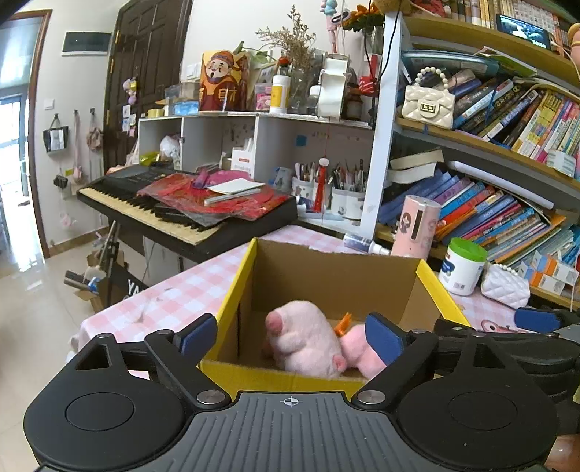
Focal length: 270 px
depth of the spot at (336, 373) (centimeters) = 26.0
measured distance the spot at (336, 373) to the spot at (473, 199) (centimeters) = 59.5
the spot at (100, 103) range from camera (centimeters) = 182.8
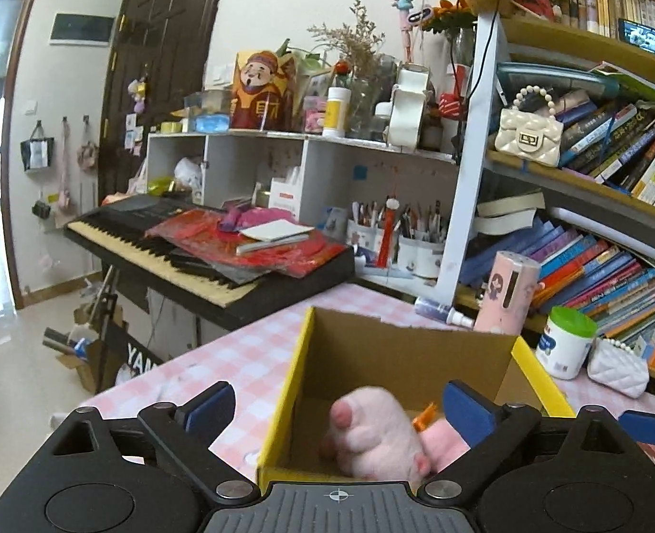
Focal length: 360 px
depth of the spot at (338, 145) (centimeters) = 98.1
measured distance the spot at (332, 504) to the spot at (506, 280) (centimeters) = 56.1
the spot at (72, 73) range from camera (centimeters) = 169.1
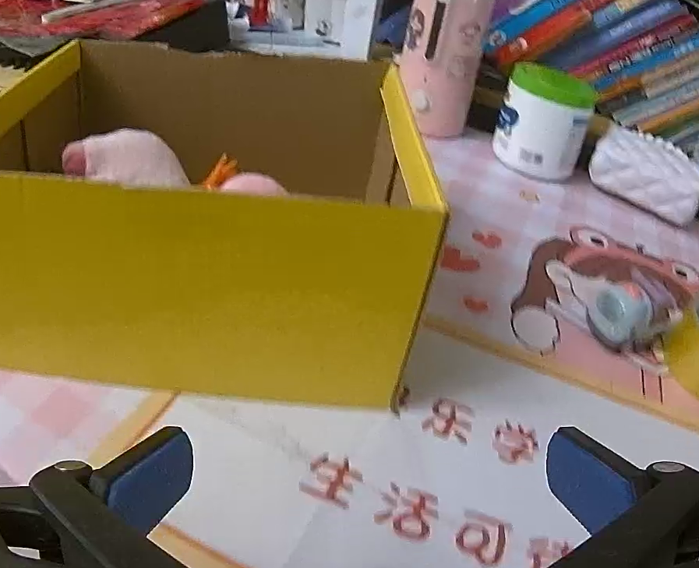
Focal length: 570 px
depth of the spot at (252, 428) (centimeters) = 28.1
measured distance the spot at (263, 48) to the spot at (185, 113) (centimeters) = 47.9
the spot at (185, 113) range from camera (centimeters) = 41.5
